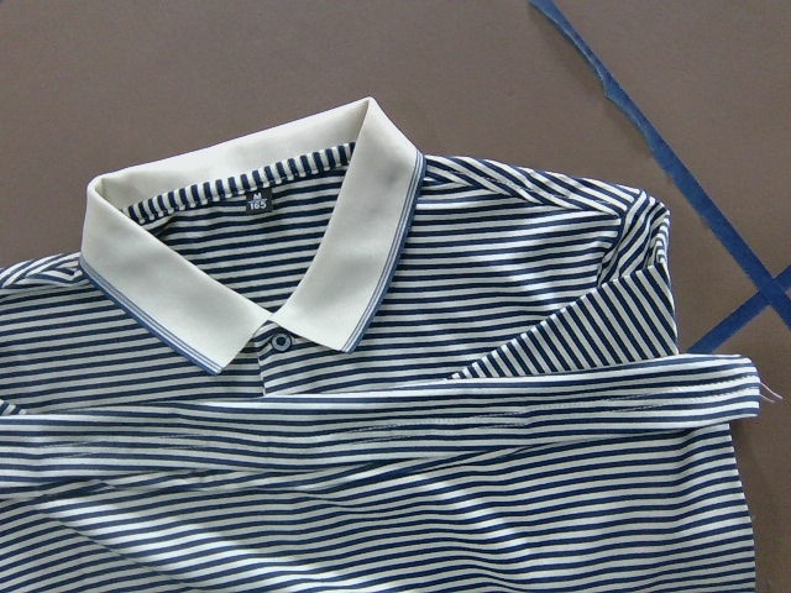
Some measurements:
**Is the collar's width under 0.2 m?
[a] Yes
[b] No**
a

**Need to know how long the collar is before moving on.
[a] 0.169 m
[b] 0.077 m**
a

**what is distance of the collar to the camera
[a] 0.066 m
[b] 0.310 m
[c] 0.144 m**
b

